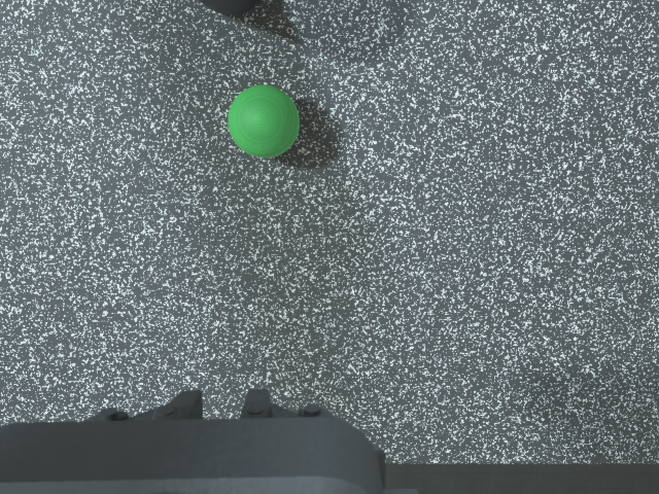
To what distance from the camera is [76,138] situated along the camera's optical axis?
0.318 m

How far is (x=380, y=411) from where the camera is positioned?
1.127ft

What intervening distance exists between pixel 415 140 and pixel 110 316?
218mm

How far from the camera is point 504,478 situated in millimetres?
1237

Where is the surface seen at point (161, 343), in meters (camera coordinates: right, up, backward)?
(-0.106, -0.061, -0.336)

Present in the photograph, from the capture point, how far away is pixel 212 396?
0.341m

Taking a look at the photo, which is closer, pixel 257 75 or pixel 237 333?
pixel 257 75

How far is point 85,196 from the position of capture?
12.70 inches

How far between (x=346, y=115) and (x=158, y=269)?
0.149m

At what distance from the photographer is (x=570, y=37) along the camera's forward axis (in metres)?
0.312

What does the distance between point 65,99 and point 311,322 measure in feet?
0.651

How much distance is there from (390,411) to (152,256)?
0.591ft

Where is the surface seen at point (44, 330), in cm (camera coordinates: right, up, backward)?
(-17.8, -5.2, -33.4)

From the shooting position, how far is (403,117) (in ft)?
1.041

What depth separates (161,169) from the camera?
32.1 cm
